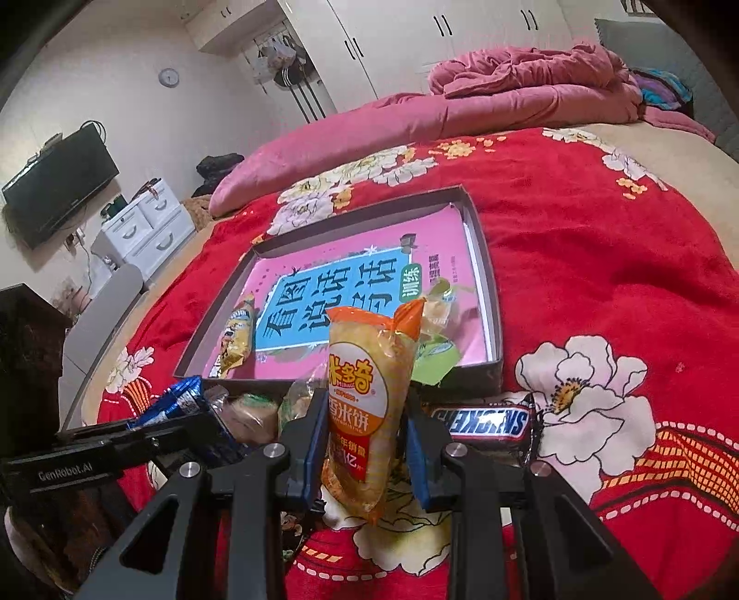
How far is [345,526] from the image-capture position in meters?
0.131

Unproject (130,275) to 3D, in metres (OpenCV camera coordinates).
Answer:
(-1.189, -0.239, 1.045)

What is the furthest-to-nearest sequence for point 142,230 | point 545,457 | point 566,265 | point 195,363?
1. point 142,230
2. point 195,363
3. point 566,265
4. point 545,457

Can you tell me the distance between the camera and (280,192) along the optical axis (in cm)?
61.9

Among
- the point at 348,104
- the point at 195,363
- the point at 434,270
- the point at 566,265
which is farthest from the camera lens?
the point at 348,104

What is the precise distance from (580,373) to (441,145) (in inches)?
19.35

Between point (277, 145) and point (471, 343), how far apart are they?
0.804 meters

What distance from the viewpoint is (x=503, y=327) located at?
180 mm

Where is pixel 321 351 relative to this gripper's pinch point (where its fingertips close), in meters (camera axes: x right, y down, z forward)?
(-0.038, -0.013, 0.103)

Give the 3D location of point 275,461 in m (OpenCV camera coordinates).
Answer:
(-0.026, 0.040, 0.072)

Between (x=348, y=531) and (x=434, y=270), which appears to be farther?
(x=434, y=270)

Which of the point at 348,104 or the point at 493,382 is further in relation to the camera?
the point at 348,104

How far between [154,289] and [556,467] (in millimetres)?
901

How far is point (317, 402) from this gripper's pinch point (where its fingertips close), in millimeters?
31

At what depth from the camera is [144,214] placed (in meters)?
1.156

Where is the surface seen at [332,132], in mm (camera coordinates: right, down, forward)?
(-87, -497, 613)

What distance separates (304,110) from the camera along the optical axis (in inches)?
100.77

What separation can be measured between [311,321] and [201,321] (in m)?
0.149

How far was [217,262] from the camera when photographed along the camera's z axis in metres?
0.480

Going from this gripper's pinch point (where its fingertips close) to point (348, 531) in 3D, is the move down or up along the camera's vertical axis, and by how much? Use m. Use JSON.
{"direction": "down", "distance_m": 0.081}

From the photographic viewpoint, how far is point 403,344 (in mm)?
94

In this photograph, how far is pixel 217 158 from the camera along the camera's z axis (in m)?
1.819

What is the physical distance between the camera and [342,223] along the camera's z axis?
343 millimetres

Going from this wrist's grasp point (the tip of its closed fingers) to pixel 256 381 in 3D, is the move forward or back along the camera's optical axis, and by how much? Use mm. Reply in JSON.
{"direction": "forward", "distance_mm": 65}

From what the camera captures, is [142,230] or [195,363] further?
[142,230]

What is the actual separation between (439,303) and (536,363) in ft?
0.244

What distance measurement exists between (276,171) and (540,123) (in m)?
0.697
